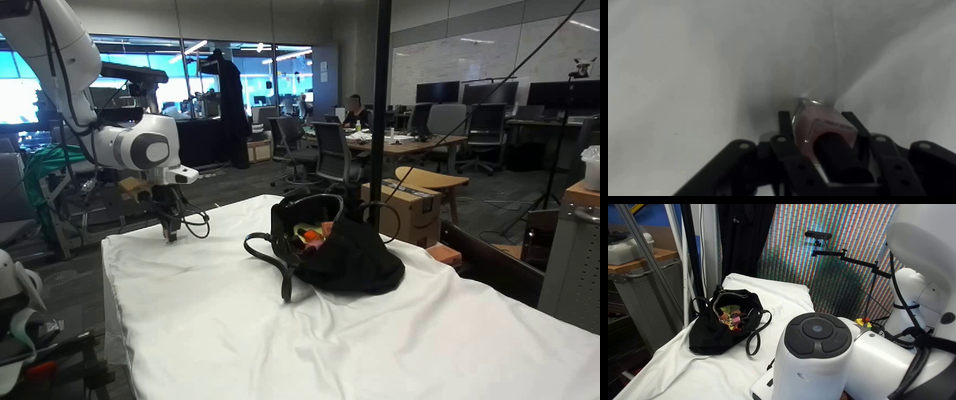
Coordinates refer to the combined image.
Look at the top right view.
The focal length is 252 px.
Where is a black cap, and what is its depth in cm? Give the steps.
Pixel: (836, 156)
Edges: (824, 171), (856, 153)
Size in the image = √((856 - 824)² + (171 - 153)²) = 37 px
Actual size ≈ 1.7 cm
Distance = focal length × actual size / size in the image = 252 × 1.7 / 37 = 11.6 cm
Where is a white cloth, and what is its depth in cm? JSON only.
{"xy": [669, 71], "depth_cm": 16.4}
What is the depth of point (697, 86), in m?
0.169
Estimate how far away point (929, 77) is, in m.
0.183
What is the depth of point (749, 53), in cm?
16.6
